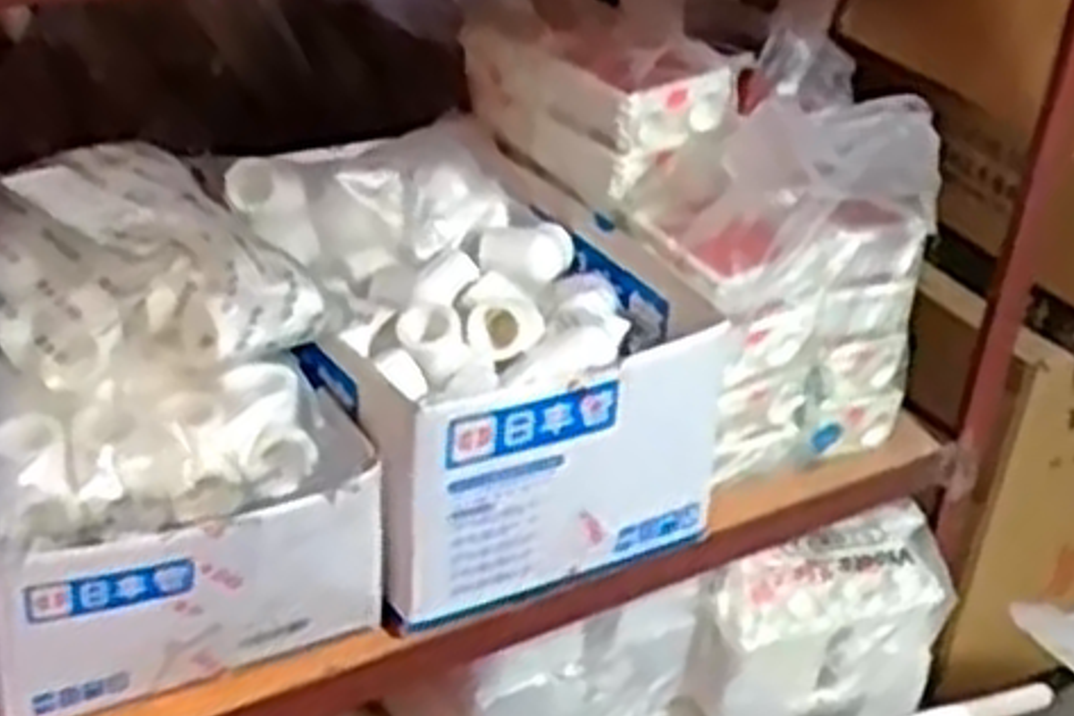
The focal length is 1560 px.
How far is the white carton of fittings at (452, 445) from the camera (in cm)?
93.7
